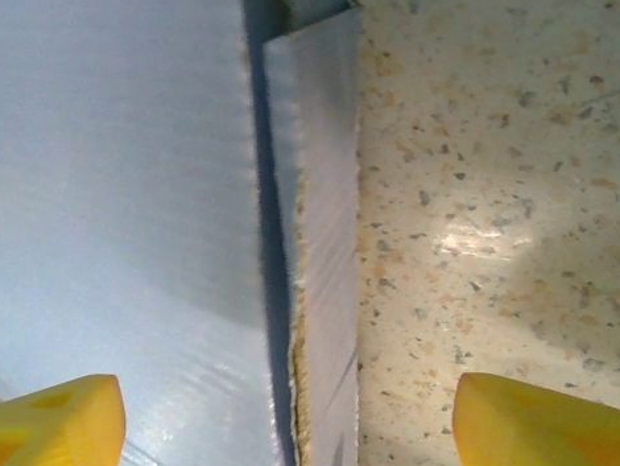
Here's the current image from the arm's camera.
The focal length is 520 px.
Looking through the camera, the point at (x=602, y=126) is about 8.3 cm away.
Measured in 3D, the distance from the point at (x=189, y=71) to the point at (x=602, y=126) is 6.6 cm.
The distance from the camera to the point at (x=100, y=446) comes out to 8.4 cm.
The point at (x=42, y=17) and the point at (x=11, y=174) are 4.7 cm apart.
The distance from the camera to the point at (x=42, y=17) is 9.5 cm.
